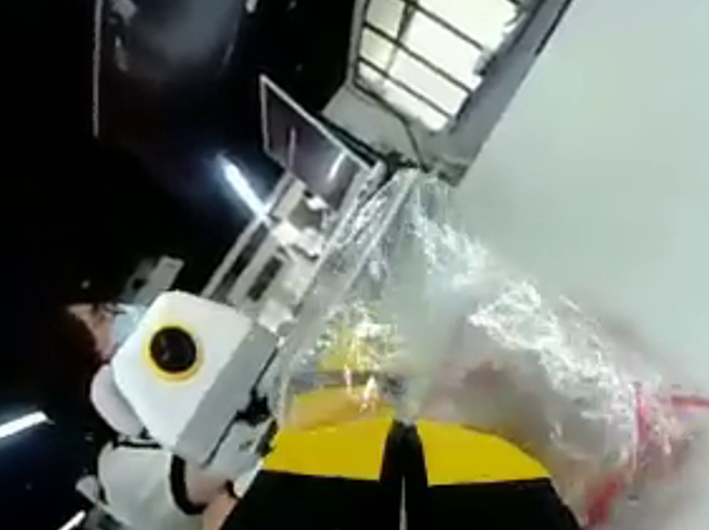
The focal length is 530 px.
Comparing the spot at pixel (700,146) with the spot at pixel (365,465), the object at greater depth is the spot at pixel (700,146).
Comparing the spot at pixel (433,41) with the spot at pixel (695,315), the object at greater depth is the spot at pixel (433,41).
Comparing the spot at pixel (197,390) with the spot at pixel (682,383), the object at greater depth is the spot at pixel (197,390).
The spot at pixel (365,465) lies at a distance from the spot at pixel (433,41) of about 545.5 centimetres.
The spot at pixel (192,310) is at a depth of 25.0 centimetres.
